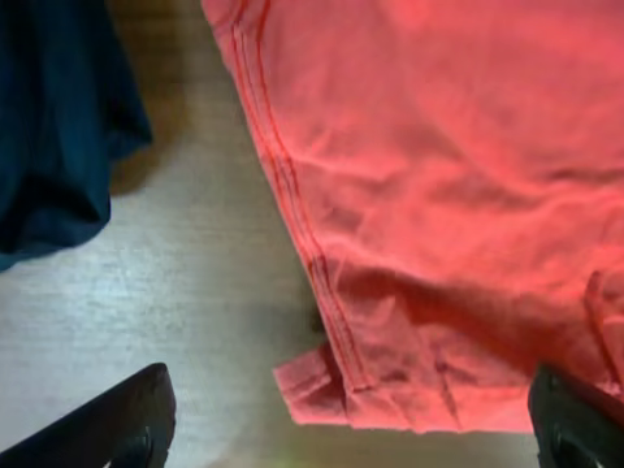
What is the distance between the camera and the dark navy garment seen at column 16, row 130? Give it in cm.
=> 14.3 cm
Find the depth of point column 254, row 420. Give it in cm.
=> 25.1 cm
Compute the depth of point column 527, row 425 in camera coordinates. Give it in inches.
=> 7.4 in
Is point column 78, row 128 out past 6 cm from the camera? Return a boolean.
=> true
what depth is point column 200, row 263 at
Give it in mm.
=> 201 mm
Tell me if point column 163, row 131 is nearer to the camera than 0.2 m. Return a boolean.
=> true
